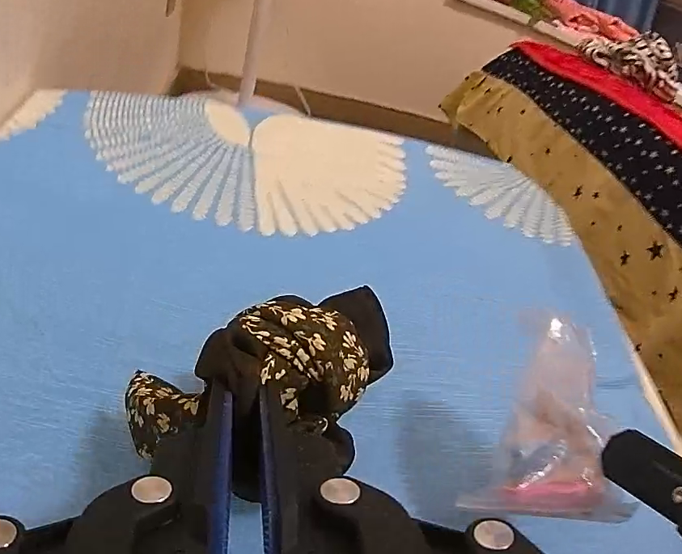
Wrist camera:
What's the camera's distance to pixel (366, 121)? Approx. 57.1 in
Going by depth from the camera, is pixel (94, 515) the nearer one relative to pixel (362, 378)? Yep
Is it more than 10 in from the camera to pixel (628, 211)? Yep
How far from the camera would you say pixel (381, 192) is? Approx. 14.8 in
Which of pixel (589, 49) and pixel (28, 229) is at the greater distance from the camera? Pixel (589, 49)
How far is it from pixel (366, 121) over to pixel (362, 378)? Approx. 54.9 in
